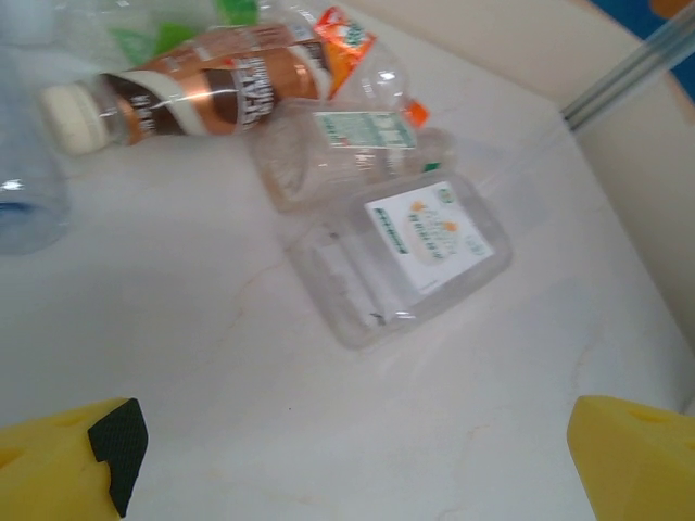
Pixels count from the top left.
[request] Report the depth value at pixel <24, 321>. Give it in cm.
[reply] 17.5cm
[request] Looking at this photo, is the bluish bottle at <22, 185> or the pale cap at <74, 119> farther from where the picture was taken?
[reply] the pale cap
[request] How far does the camera sit from the green-and-white label at <350, 137>? Give it in cm.
[reply] 25.3cm
[request] Estimate the distance between the camera and pixel <167, 143>. Give it in cm.
[reply] 25.3cm
[request] Pixel <606, 460> and the white label at <432, 237>: which is further from the camera?
[reply] the white label at <432, 237>
[request] Who's closer to the camera, pixel <278, 41> or pixel <662, 147>?
[reply] pixel <278, 41>
